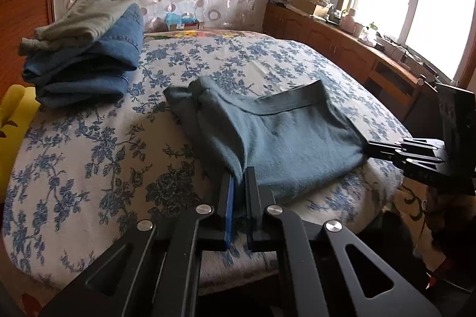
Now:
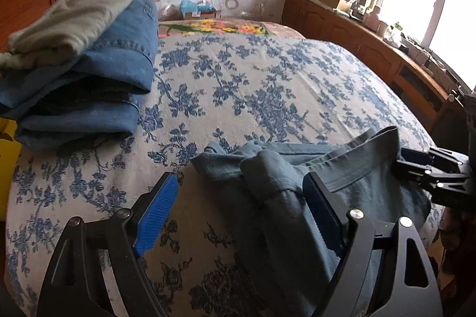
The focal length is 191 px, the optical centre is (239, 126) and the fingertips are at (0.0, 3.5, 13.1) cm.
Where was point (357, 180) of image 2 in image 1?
[282, 111]
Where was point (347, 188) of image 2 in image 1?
[272, 115]
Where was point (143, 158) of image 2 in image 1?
[129, 110]
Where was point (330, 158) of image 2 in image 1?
[259, 98]
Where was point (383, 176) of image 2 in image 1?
[311, 114]
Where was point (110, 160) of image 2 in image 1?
[106, 113]
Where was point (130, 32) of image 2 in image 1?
[124, 31]
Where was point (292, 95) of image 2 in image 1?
[243, 74]
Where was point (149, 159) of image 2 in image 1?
[133, 111]
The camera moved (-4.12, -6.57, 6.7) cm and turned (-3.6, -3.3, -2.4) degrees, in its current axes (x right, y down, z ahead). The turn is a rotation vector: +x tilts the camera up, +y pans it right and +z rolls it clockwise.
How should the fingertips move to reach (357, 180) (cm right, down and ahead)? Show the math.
Same point in image 1: (282, 111)
Lens distortion: too large to triangulate
Depth by eye ≈ 14.4 cm
Right of the camera ≈ 10.7 cm
Down from the camera ≈ 4.8 cm
Offset = (right, down, depth) - fingertips = (10.7, 4.8, 14.4) - (0.0, 3.5, 13.1) = (10.7, 1.3, 1.3) cm
Is that point where the fingertips would close? no
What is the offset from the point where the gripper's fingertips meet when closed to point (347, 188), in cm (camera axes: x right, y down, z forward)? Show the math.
Same point in image 1: (272, 115)
Lens distortion: too large to triangulate
Depth by eye ≈ 13.9 cm
Right of the camera ≈ 9.3 cm
Down from the camera ≈ 5.3 cm
Offset = (right, down, depth) - fingertips = (9.3, 5.3, 13.9) - (0.0, 3.5, 13.1) = (9.3, 1.8, 0.8) cm
Is that point where the fingertips would close? no
